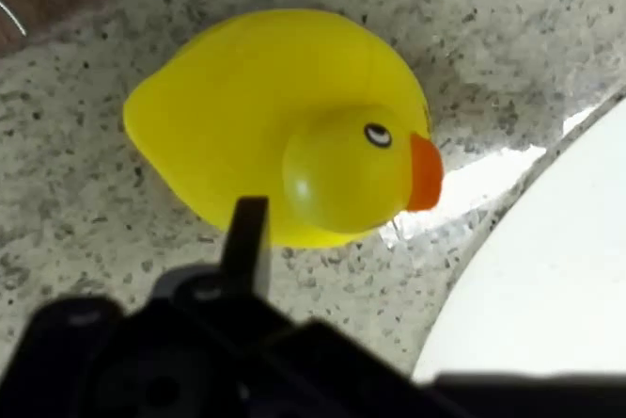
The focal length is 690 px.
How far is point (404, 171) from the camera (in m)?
0.179
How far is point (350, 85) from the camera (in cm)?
19.7
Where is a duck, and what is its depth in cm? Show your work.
Location: (278, 115)
Opposite edges: (165, 183), (415, 77)
Span in pixels = sqrt((415 - 165)^2 + (183 - 77)^2) = 272 px
Actual span ≈ 8.2 cm
Distance from the camera = focal length * actual span / span in pixels = 690 * 8.2 / 272 = 20.8 cm
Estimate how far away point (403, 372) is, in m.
0.248
